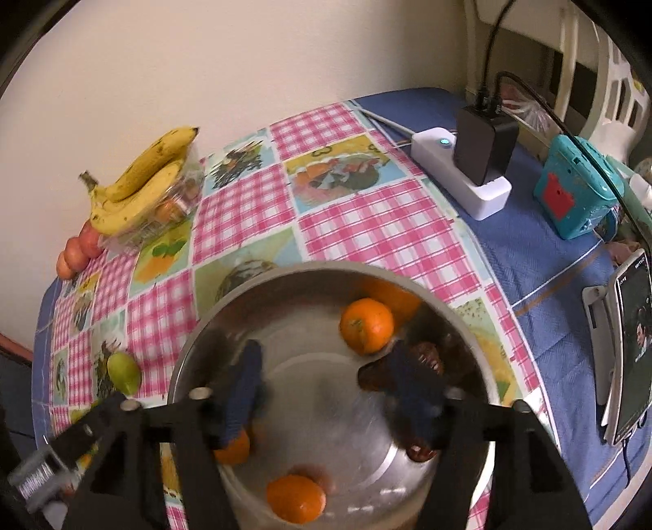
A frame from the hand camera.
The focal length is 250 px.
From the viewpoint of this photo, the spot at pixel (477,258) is 17.9 centimeters away.
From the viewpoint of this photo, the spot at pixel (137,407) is 6.0 centimeters away.
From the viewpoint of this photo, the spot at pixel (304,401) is 17.0 centimeters away.
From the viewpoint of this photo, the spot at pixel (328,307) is 18.9 centimeters away.
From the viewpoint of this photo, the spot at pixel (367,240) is 20.6 centimeters away.
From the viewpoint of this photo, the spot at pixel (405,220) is 20.5 centimeters away.
